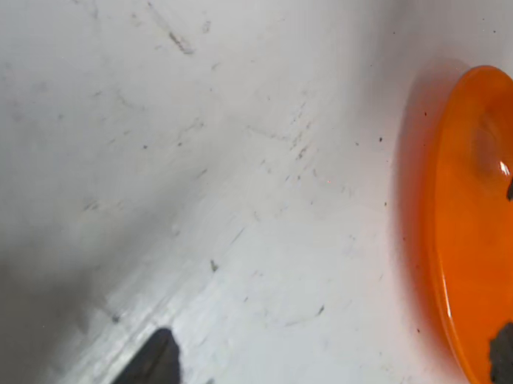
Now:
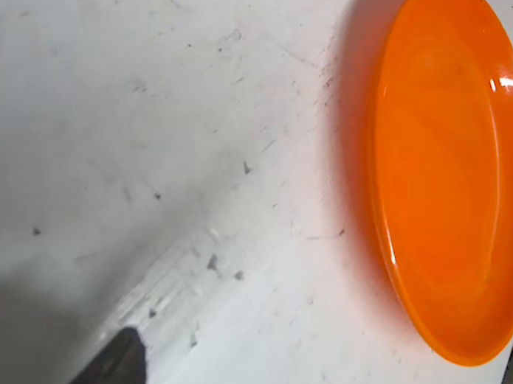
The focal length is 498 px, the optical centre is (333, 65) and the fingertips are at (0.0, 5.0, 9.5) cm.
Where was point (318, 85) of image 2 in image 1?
[290, 159]
